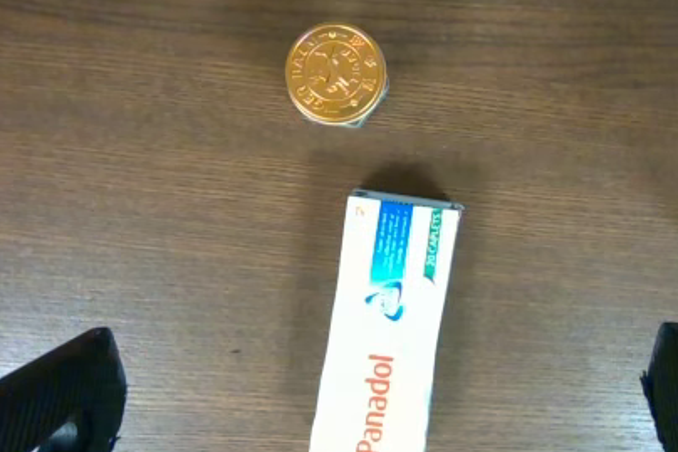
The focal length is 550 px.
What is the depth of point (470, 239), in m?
0.27
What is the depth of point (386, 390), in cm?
23.1
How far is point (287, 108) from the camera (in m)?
0.26
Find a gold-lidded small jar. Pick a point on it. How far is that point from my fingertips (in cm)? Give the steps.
Where the fingertips would meet: pixel (386, 356), depth ≈ 9.5 cm
Gold-lidded small jar: pixel (334, 66), depth ≈ 21.3 cm
Ahead = object depth - fingertip depth = 21.3 - 9.5 = 11.8 cm
Right of the fingertips ≈ -2.1 cm
Down from the fingertips ≈ -7.1 cm
Total distance = √(ahead² + right² + down²) = √(11.8² + (-2.1)² + (-7.1)²) = 13.9 cm
